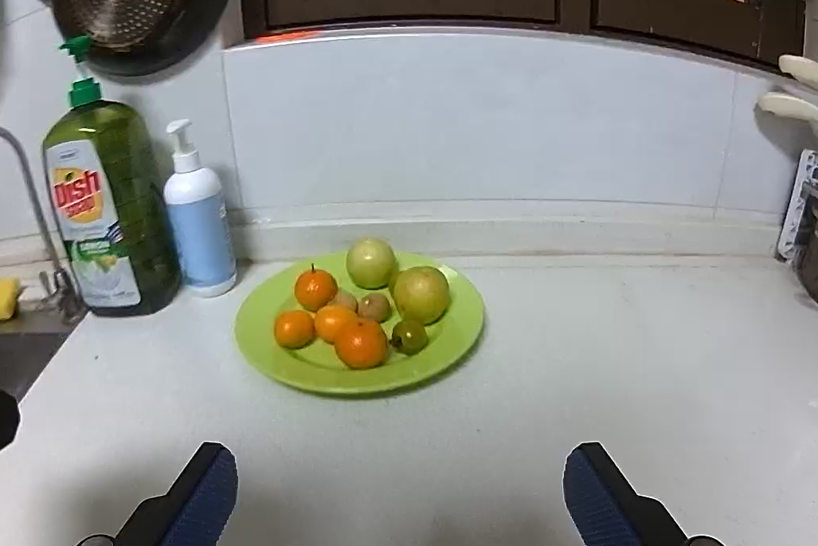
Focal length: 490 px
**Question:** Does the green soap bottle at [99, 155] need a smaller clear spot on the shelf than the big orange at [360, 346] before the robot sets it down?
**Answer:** no

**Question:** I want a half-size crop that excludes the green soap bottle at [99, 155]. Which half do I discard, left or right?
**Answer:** left

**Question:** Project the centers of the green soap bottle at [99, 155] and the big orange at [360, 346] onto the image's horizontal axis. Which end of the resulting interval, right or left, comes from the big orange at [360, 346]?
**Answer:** right

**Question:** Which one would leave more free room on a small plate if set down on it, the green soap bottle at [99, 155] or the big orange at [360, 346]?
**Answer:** the big orange

